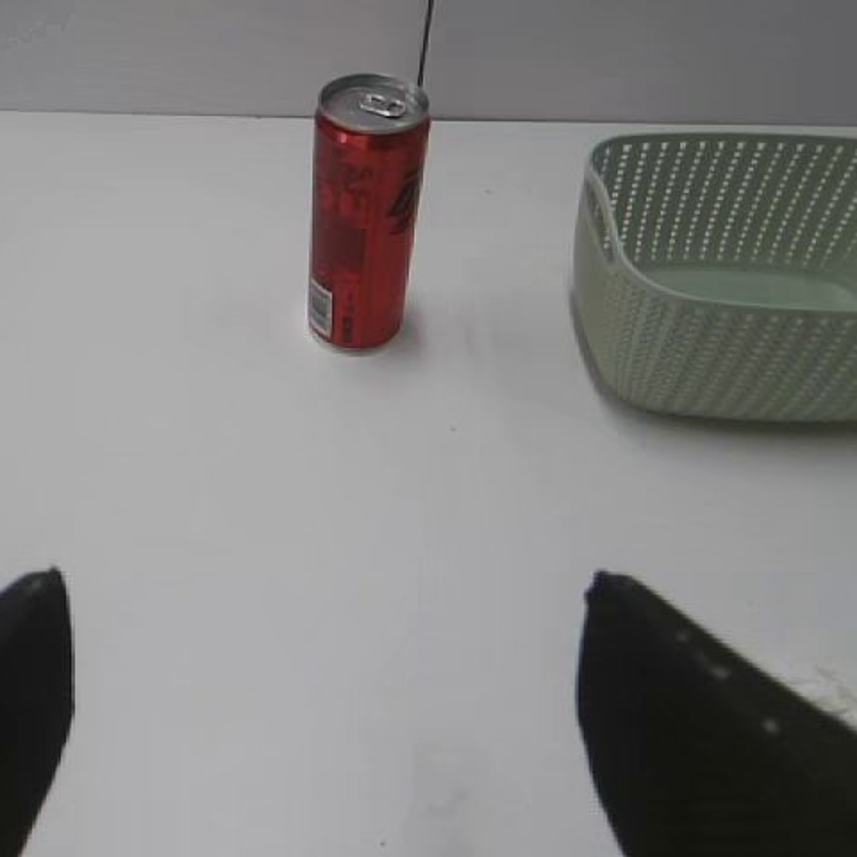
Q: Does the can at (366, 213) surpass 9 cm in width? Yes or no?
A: no
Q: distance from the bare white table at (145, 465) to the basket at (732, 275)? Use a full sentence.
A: The 3D distance between the bare white table at (145, 465) and the basket at (732, 275) comes to 38.2 cm.
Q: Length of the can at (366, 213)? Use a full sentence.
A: The real-world length of the can at (366, 213) comes to approximately 14.9 cm.
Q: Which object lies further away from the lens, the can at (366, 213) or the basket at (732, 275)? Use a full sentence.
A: Ranking the can at (366, 213) and the basket at (732, 275) by depth, the farther comes out as the basket.
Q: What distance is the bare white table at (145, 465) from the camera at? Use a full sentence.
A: Looking through the camera, the bare white table at (145, 465) is about 45.4 cm away.
